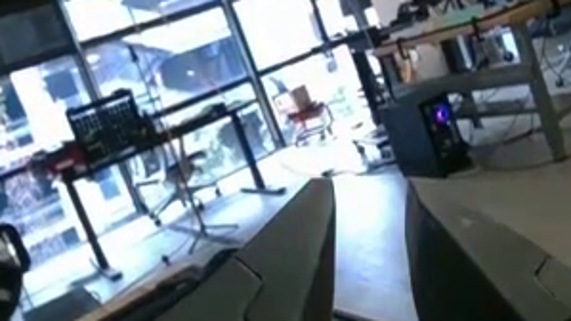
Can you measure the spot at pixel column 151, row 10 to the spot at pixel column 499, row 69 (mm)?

~3081 mm

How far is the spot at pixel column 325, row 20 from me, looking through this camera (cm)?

~511 cm

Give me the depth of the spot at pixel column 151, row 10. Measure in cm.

~522 cm

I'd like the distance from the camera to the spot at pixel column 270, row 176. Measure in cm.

~506 cm

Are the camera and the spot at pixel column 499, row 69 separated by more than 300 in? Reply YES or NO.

NO

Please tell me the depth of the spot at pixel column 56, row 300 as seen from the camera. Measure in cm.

~395 cm

